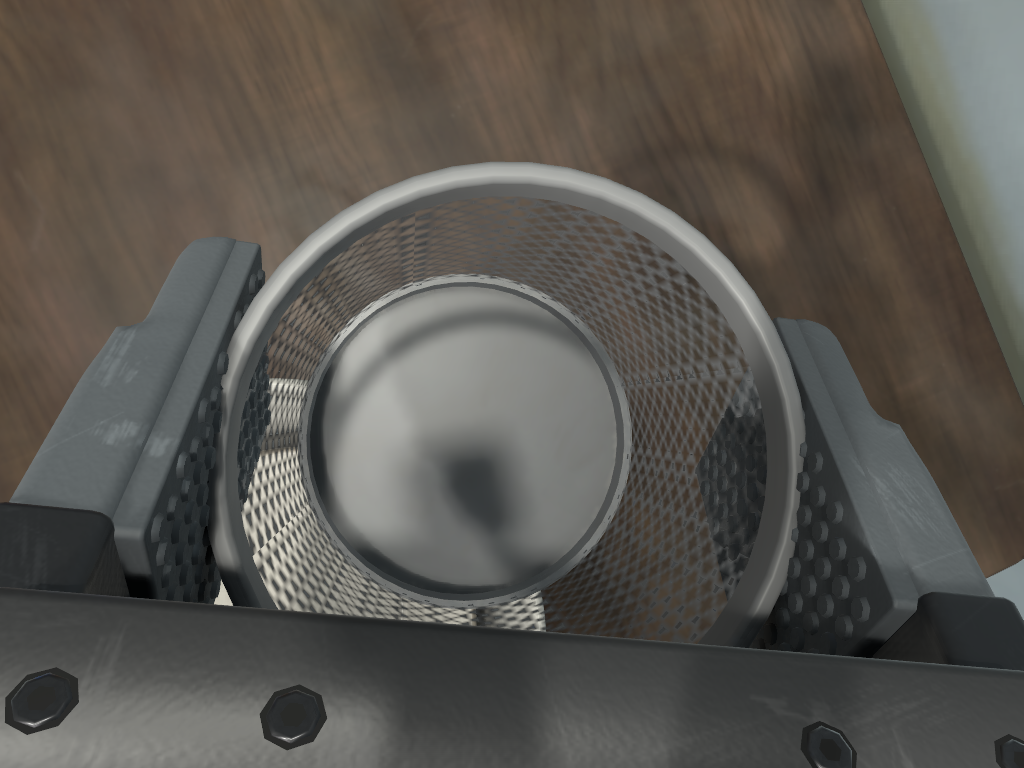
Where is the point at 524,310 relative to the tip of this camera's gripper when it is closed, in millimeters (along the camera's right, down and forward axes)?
(4, -17, 70)

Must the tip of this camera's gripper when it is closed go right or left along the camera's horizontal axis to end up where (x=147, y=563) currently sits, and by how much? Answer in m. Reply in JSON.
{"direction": "left", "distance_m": 0.036}

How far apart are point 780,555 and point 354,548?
0.116m

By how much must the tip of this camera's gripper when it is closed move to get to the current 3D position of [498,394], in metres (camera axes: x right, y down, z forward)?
(-0.003, 0.005, 0.068)

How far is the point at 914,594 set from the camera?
0.087 m

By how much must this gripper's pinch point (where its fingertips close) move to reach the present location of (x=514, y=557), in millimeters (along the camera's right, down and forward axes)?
(1, 46, 67)

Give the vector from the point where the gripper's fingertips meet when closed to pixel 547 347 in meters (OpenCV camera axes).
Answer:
(0.010, -0.007, 0.070)

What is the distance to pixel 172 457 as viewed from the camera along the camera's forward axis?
0.083m

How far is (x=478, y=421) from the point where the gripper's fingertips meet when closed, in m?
0.069

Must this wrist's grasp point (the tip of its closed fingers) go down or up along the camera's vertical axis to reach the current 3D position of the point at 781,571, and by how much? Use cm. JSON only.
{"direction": "down", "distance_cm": 2.8}

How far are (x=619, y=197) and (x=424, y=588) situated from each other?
12.3 cm

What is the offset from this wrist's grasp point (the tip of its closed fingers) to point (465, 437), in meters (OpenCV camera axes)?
(-0.011, 0.016, 0.067)

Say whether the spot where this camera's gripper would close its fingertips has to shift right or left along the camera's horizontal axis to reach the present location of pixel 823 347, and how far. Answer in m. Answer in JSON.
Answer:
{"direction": "right", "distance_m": 0.048}

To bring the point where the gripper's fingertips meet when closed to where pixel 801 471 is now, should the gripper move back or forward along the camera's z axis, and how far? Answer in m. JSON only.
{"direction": "back", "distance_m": 0.022}

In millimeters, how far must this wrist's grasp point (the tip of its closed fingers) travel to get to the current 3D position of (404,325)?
72

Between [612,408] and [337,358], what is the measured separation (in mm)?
71

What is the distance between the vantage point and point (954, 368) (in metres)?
0.314

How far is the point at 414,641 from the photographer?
65 mm

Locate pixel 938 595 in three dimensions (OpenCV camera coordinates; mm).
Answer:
(47, 23, 86)

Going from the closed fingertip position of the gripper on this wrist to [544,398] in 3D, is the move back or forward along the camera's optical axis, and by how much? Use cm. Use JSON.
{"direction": "forward", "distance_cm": 7.0}
